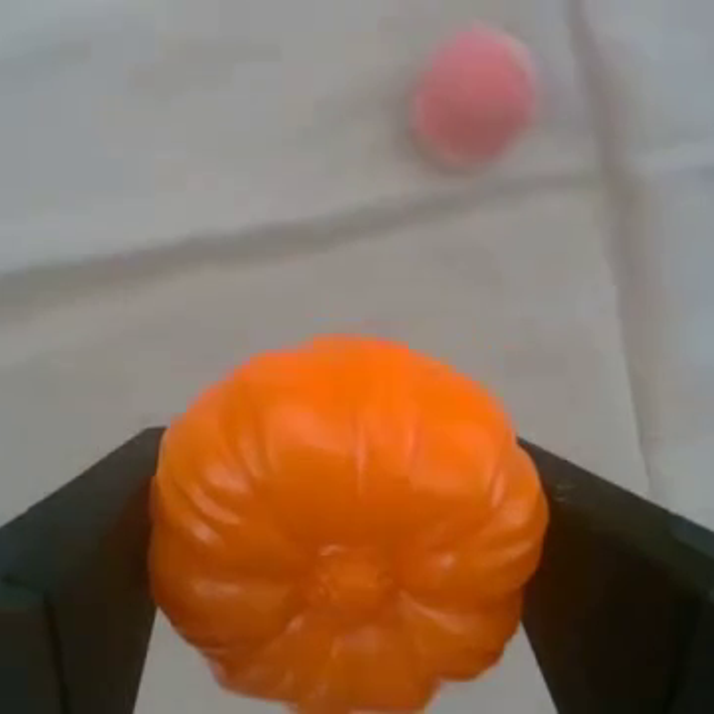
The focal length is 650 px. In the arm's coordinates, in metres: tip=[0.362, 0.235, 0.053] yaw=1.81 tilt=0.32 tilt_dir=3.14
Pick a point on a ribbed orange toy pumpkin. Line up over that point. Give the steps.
Ribbed orange toy pumpkin: at (340, 518)
Where the gripper would land: (341, 462)
Error right in the image ~ -0.005 m
Error up in the image ~ 0.000 m
Image right, in the arm's axes = (cos(yaw), sin(yaw)) = (cos(1.81), sin(1.81)) = (-0.237, 0.972)
Image up, in the arm's axes = (-sin(yaw), cos(yaw)) = (-0.972, -0.237)
Move = error right * image right + error up * image up = -0.005 * (-0.237, 0.972) + 0.000 * (-0.972, -0.237) = (0.001, -0.005) m
Goal = tip + move = (0.362, 0.235) + (0.001, -0.005) = (0.363, 0.230) m
Length of the move = sqrt(0.001**2 + (-0.005)**2) = 0.005 m
Lined up to begin with (within 0.02 m)? 0.005 < 0.02, so yes
